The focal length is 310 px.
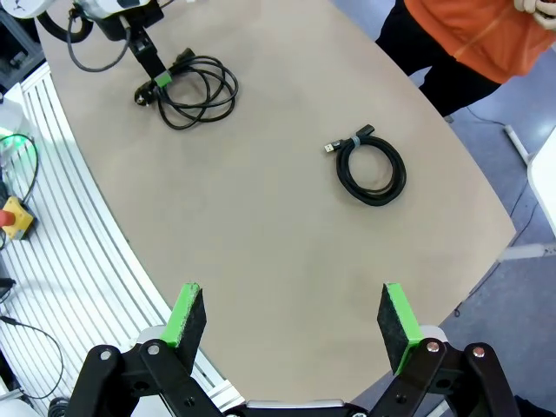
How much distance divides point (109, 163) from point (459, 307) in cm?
157.7

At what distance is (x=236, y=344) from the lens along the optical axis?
45.9 centimetres

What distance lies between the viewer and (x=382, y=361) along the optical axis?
0.466 m

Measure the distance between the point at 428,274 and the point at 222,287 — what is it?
1.126 feet

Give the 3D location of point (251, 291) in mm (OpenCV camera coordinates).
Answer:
(-42, 115, 474)

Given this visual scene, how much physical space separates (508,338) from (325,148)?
166.3cm

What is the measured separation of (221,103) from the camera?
515 millimetres

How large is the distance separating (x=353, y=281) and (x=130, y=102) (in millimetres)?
504

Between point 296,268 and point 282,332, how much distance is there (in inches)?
4.00

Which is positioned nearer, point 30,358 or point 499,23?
point 499,23

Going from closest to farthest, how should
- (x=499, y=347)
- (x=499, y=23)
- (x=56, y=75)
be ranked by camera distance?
(x=499, y=23) → (x=56, y=75) → (x=499, y=347)

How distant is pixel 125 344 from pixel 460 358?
660 mm

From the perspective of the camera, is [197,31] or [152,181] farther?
[197,31]

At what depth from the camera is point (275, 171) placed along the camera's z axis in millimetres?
509

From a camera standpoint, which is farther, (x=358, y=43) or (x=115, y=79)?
(x=358, y=43)

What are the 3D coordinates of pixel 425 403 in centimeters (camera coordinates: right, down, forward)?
(73.4, 94.3, 127.4)

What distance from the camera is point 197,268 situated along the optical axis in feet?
1.561

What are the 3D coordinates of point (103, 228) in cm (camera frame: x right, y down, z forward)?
(-38.3, 2.6, 61.8)

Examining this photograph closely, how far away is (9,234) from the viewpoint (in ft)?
1.781

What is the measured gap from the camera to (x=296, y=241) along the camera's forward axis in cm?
49.1

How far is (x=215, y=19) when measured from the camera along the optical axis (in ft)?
1.835

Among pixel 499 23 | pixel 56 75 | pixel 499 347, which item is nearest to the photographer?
pixel 499 23

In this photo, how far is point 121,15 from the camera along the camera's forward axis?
0.322 m
